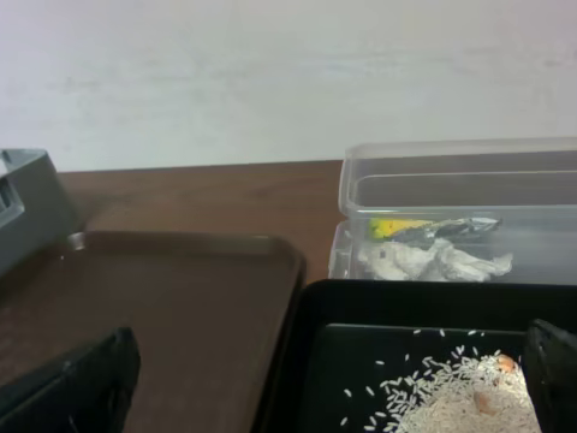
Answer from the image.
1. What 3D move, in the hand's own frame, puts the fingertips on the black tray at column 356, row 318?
2.6 cm to the right, then 13.6 cm down, then 18.1 cm forward
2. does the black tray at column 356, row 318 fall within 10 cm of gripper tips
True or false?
false
